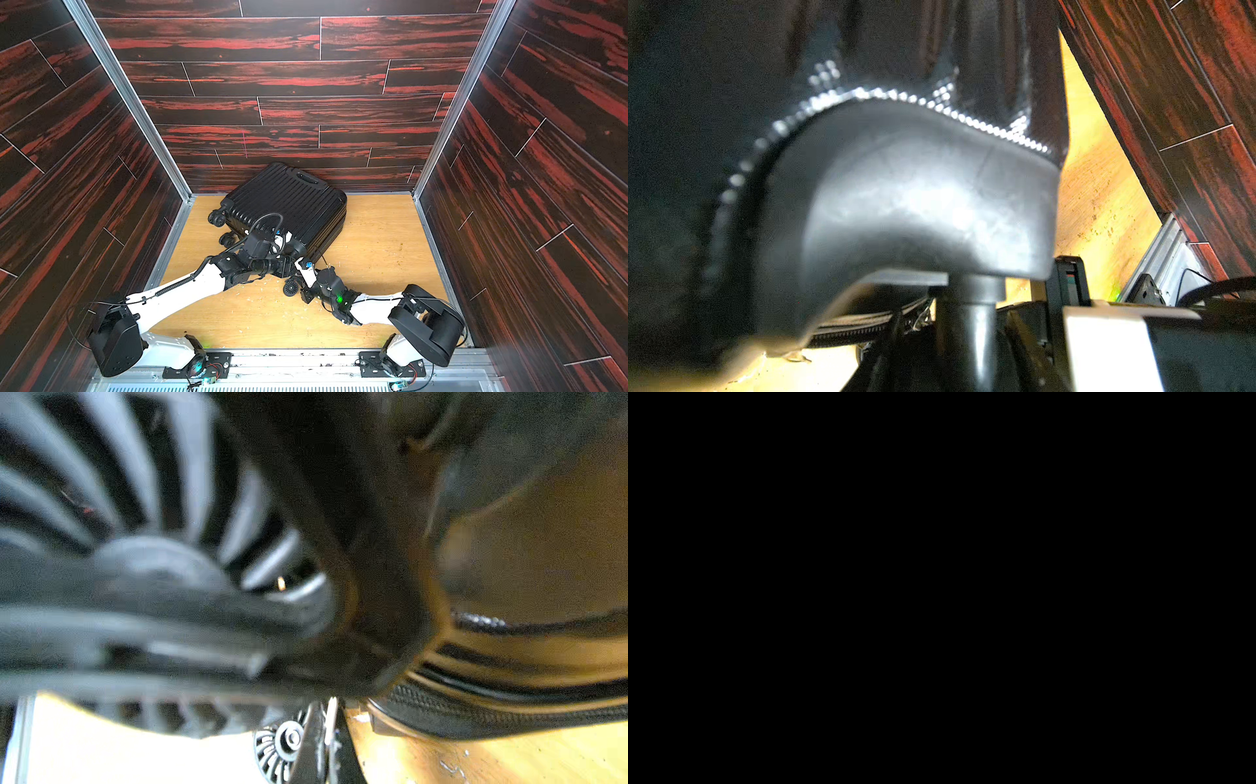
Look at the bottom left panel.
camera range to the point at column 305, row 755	69 mm.
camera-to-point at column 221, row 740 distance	173 mm.
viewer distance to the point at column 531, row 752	141 mm.
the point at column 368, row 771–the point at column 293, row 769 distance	114 mm.
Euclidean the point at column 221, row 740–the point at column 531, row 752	215 mm.
